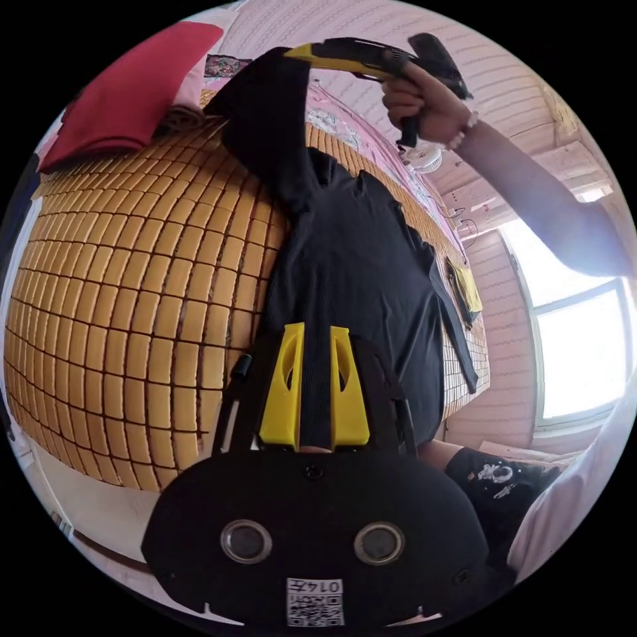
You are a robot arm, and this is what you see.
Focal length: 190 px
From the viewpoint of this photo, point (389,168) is 0.65 m away.
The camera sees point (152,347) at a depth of 0.13 m.
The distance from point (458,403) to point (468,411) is 1.55 m.
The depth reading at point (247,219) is 0.21 m.
